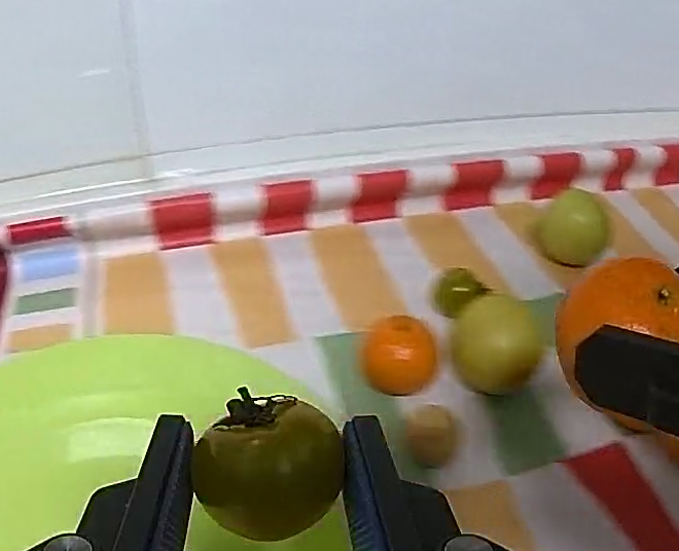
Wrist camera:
What's the depth of the green tomato @ (270,467) in this frame? Reply in plain English.
The distance from the camera to the green tomato @ (270,467) is 10.6 centimeters.
If you measured from the camera, would the green apple @ (575,225) or the lime-green plate @ (28,501) be closer? Reply in plain English.
When the green apple @ (575,225) and the lime-green plate @ (28,501) are compared by distance to the camera, the closer is the lime-green plate.
Is the separation between the spot at (188,382) and the camera under 20 centimeters? Return a boolean.
False
How far into the scene is the yellow-green fruit @ (496,341), counting from the camera? Reply in plain English.
The depth of the yellow-green fruit @ (496,341) is 29.5 centimeters.
What distance separates the spot at (499,0) from the camera? Reply in plain English.
The camera's distance to the spot at (499,0) comes out to 40.3 centimeters.
